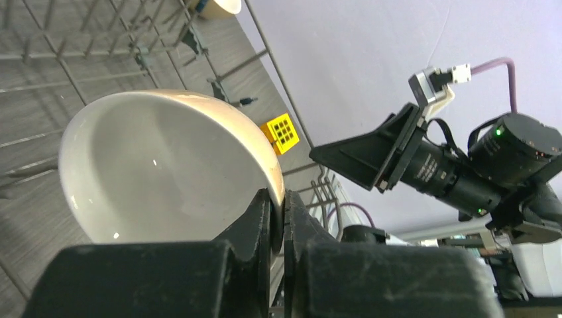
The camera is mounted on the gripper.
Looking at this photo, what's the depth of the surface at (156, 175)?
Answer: approx. 0.186 metres
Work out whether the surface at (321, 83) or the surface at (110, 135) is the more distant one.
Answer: the surface at (321, 83)
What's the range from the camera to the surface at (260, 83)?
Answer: approx. 0.624 metres
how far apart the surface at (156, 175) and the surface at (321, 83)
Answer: approx. 0.554 metres
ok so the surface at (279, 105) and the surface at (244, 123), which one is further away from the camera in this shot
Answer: the surface at (279, 105)
